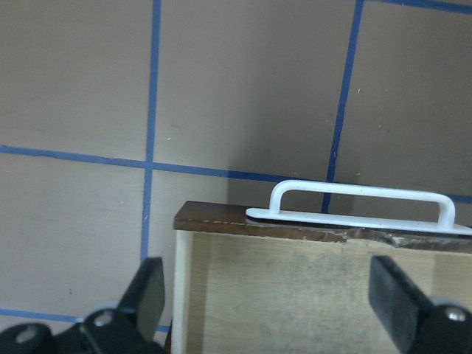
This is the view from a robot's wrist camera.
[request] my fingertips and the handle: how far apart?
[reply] 22.7 cm
